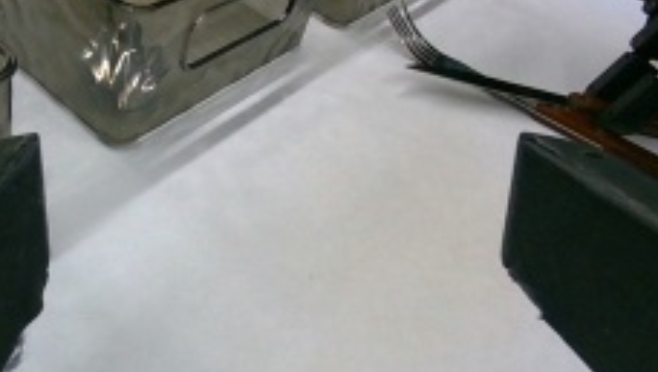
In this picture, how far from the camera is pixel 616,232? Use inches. Around 3.3 in
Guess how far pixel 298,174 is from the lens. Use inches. Around 11.7 in
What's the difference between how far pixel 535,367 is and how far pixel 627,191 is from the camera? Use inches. Around 7.2 in
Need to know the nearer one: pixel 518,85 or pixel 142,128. Pixel 142,128
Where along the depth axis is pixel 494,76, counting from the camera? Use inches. Around 16.3 in
